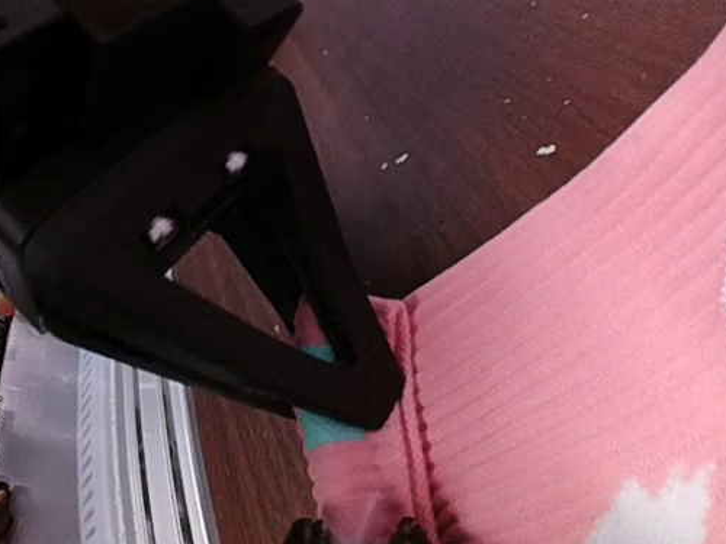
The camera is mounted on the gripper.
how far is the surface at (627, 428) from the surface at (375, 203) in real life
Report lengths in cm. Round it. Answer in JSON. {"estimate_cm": 10}
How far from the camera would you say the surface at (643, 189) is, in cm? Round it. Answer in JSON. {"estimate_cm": 9}
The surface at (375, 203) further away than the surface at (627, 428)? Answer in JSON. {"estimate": true}
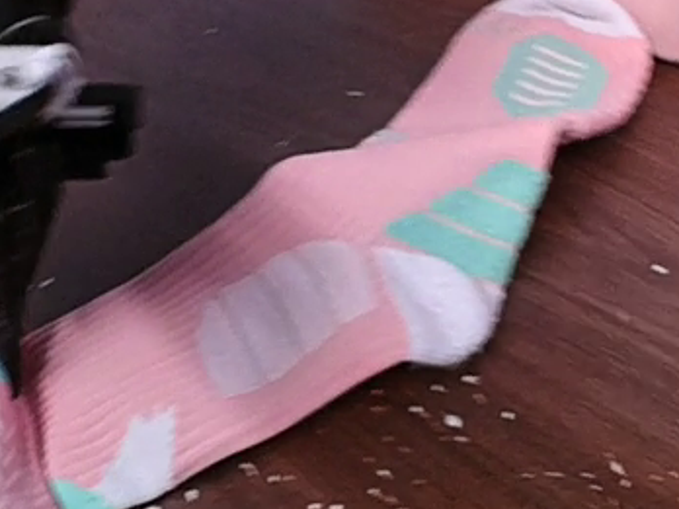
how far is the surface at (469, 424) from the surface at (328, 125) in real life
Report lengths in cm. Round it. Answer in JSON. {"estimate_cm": 15}
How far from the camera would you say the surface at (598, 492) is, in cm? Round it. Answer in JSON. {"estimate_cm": 16}
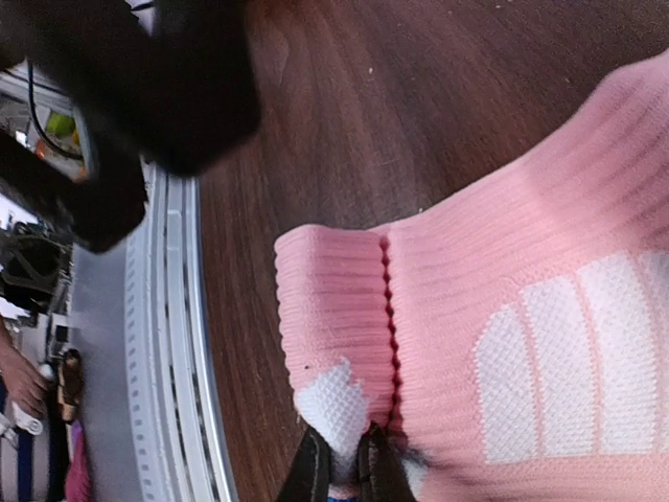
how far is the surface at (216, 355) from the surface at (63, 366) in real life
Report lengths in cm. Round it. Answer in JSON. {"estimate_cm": 37}
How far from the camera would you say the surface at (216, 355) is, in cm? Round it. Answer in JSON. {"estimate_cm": 16}
